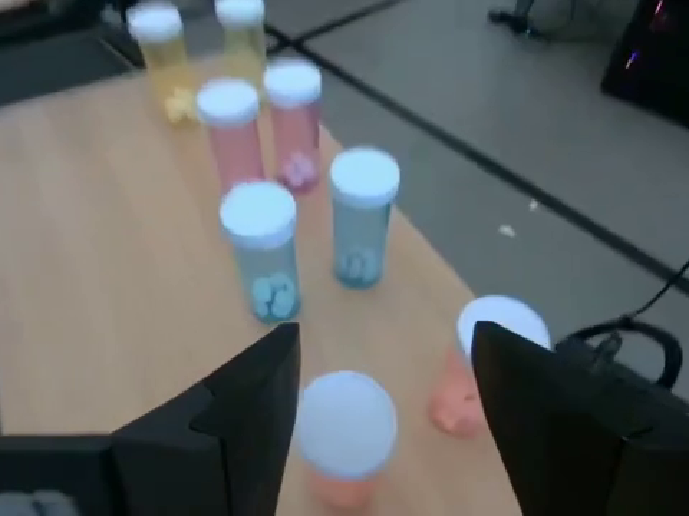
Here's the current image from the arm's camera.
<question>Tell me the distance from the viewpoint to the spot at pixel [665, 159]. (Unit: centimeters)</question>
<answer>around 180.0 cm</answer>
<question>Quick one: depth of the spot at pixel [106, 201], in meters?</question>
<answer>around 0.244 m</answer>
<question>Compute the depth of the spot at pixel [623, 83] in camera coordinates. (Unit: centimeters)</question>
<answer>around 200.8 cm</answer>
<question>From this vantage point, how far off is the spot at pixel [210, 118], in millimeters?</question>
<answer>around 197 mm</answer>
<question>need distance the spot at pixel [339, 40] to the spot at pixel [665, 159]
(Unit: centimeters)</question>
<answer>around 154.1 cm</answer>
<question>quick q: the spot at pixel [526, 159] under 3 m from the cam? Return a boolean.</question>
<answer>true</answer>
